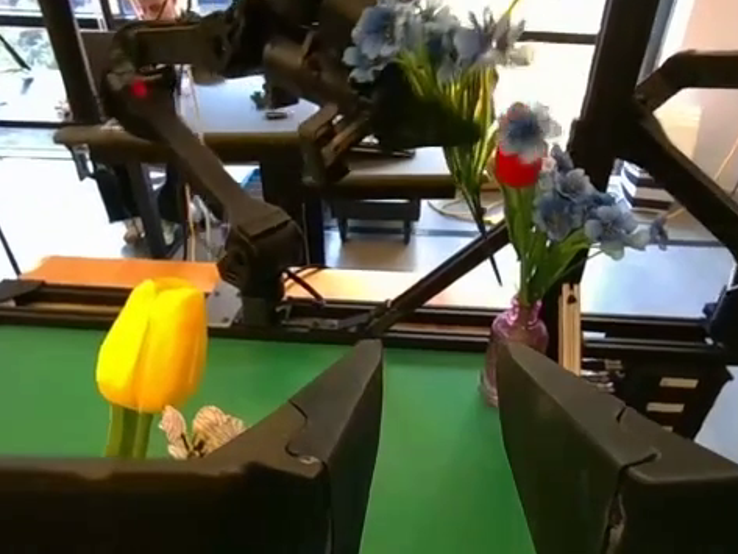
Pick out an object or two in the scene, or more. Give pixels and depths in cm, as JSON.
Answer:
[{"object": "small pink vase", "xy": [526, 328], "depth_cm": 50.8}]

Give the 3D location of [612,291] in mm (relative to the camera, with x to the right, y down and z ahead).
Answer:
(1050, 60, 2126)

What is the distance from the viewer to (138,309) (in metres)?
0.17

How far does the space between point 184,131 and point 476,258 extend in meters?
0.38

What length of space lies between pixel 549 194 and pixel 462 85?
4.01 inches

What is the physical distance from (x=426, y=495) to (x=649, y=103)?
0.42 m

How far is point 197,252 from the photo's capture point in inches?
93.96

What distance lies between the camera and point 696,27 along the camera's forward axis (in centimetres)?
254.4

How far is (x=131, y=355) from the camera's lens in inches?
6.56

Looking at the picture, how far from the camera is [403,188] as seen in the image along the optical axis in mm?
935

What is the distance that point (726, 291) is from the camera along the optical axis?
0.57 metres

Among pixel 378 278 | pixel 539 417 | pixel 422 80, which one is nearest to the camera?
pixel 539 417

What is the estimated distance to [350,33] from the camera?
0.39 m

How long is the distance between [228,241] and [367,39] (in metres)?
0.30

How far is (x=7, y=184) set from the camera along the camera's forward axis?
3.01m

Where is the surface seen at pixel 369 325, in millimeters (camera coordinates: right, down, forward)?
(1, 60, 628)

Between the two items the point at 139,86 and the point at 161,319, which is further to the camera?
the point at 139,86

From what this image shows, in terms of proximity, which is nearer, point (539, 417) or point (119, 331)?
point (539, 417)
